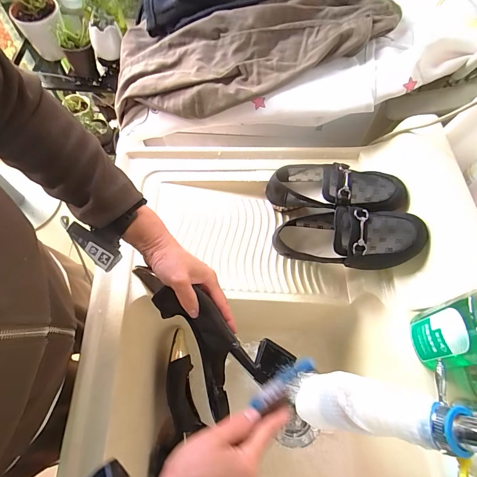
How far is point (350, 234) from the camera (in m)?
0.46
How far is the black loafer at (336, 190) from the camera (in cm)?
55.2
